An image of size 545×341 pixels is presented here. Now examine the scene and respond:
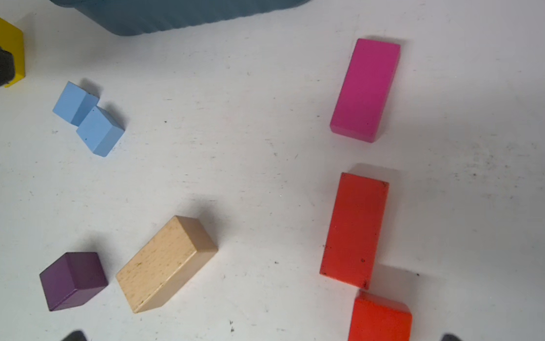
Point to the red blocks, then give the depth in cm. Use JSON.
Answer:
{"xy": [354, 230], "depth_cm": 19.9}

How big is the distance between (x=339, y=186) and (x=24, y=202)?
11.48 inches

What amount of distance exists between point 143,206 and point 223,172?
0.238ft

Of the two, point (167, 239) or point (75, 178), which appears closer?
point (167, 239)

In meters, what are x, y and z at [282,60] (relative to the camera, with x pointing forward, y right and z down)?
(0.252, 0.008, -0.079)

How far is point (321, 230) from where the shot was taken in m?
0.219

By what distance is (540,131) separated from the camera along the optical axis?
195mm

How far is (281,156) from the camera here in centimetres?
23.7

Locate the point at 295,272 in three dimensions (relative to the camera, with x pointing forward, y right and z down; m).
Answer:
(0.218, 0.015, 0.063)

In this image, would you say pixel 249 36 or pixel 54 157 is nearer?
pixel 249 36

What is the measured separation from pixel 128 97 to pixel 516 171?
0.292 metres

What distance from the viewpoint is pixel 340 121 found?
8.48 inches

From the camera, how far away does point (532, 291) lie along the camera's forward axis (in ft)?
0.595

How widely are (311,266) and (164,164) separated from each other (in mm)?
138

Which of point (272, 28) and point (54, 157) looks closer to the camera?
point (272, 28)

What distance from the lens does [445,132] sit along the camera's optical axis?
0.686 feet

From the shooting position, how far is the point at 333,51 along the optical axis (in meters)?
0.242

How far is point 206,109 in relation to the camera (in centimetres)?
26.2
